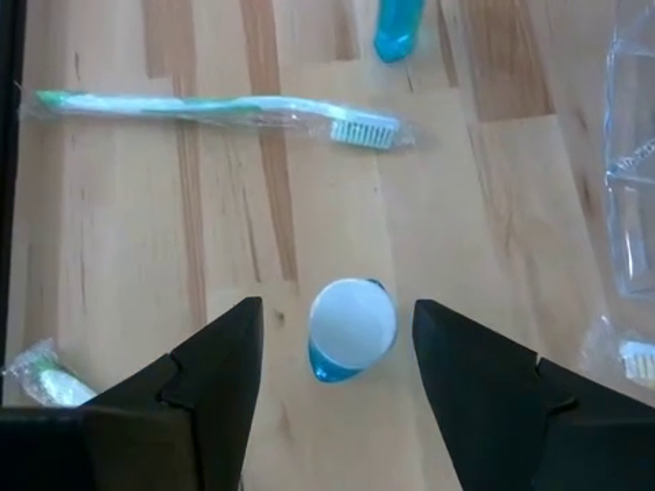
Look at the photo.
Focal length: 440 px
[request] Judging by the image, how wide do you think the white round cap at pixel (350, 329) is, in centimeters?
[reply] 2.1
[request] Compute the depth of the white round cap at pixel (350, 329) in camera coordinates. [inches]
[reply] 4.4
